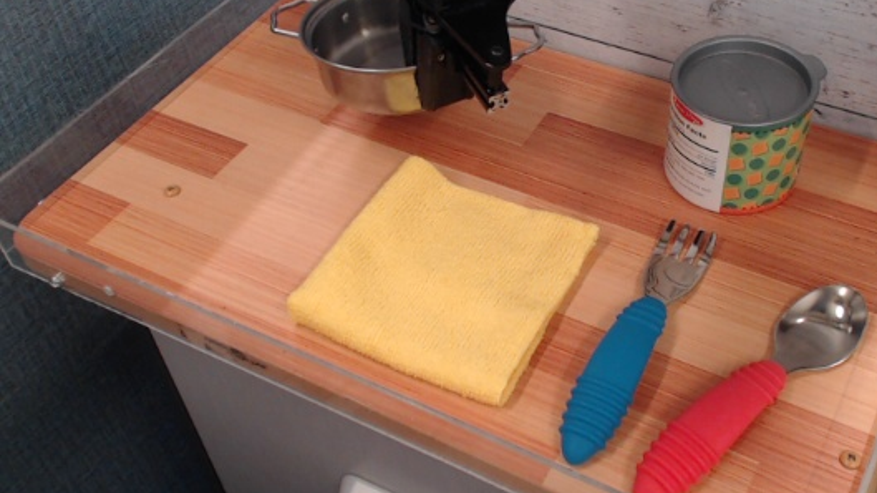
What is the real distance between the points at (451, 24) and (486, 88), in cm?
3.0
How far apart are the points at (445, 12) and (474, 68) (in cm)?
2.7
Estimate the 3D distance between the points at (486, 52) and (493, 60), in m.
0.005
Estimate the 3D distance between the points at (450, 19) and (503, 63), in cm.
3.2
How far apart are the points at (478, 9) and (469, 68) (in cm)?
2.5
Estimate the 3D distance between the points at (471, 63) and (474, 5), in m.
0.02
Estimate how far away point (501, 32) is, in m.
0.42
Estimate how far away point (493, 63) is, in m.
0.41
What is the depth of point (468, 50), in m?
0.44
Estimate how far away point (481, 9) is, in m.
0.43
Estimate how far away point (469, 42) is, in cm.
41.4
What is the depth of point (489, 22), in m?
0.42
